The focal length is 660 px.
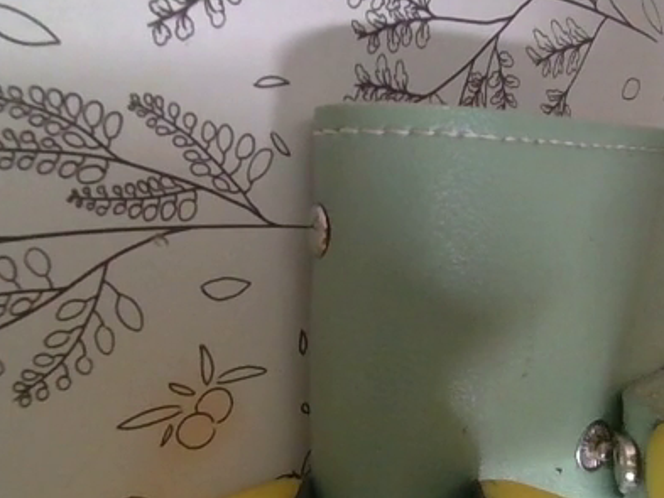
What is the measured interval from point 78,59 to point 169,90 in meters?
0.010

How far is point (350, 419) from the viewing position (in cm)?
8.4

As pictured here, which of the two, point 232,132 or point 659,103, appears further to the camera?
point 659,103

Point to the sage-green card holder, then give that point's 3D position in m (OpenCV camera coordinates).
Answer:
[492, 301], at (0.021, 0.007, 0.085)

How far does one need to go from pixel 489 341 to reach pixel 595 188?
2.7 cm

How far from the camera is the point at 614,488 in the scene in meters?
0.105

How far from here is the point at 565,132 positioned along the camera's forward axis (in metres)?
0.086

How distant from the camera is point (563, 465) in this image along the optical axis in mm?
99

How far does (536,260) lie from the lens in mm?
88

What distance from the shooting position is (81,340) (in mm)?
77

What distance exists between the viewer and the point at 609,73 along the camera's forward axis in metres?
0.127

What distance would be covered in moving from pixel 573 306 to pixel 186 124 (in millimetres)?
59

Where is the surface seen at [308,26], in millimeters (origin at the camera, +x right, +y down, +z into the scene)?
(-3, -30, 90)

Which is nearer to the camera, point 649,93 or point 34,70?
point 34,70

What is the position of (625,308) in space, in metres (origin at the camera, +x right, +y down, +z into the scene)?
(0.046, 0.009, 0.101)

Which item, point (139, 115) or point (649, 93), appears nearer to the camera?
point (139, 115)

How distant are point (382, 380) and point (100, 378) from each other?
3.4cm

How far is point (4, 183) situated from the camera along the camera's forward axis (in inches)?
2.82
